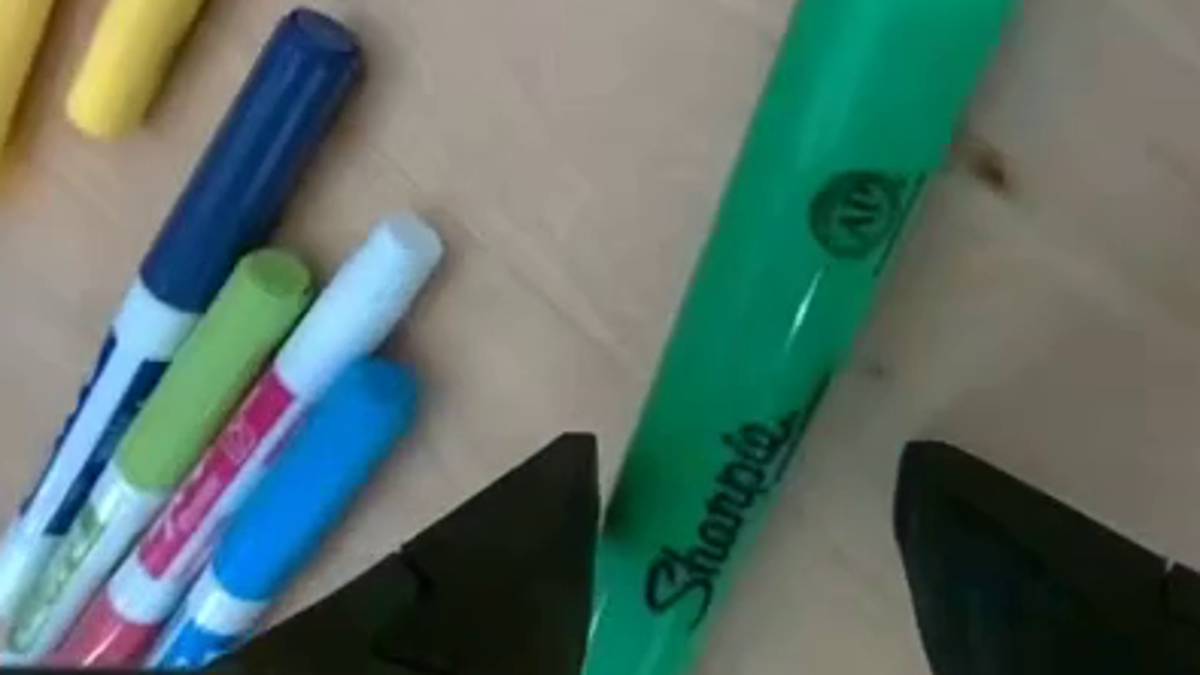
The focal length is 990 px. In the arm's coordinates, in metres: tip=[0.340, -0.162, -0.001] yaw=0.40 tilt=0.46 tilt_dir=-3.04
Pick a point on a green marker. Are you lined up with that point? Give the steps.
Green marker: pixel (797, 332)
Spot straight below the gripper: (759, 481)
Error right in the image ≈ 0.007 m
Error up in the image ≈ 0.020 m
Image right, in the arm's axes = (cos(yaw), sin(yaw)) = (cos(0.40), sin(0.40)) = (0.921, 0.389)
Image up, in the arm's axes = (-sin(yaw), cos(yaw)) = (-0.389, 0.921)
Move = error right · image right + error up · image up = 0.007 · (0.921, 0.389) + 0.020 · (-0.389, 0.921) = (-0.001, 0.021) m
Goal = tip + move = (0.340, -0.162) + (-0.001, 0.021) = (0.339, -0.141) m
Distance to move = √((-0.001)² + 0.021²) = 0.021 m
Lined up (within 0.02 m)? 0.021 ≥ 0.02, so no
